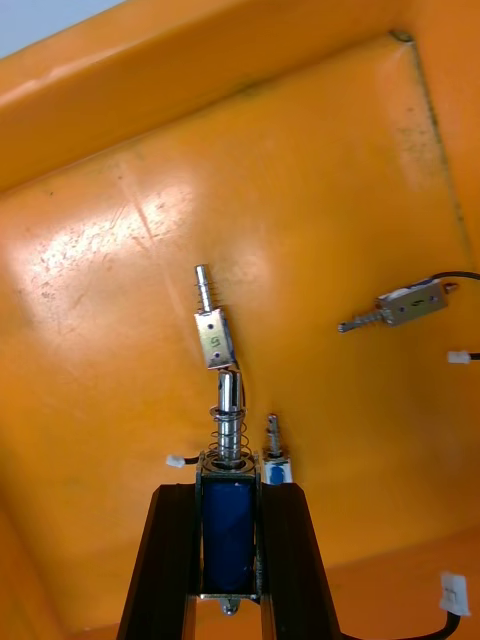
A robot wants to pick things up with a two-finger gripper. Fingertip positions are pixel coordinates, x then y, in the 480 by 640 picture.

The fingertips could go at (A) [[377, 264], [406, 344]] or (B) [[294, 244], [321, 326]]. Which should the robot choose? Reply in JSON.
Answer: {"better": "A", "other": "misses"}

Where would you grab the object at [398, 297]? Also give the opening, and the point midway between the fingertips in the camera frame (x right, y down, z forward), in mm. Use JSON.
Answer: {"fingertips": [[374, 273], [395, 340]], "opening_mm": 37, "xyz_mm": [80, -1, 203]}

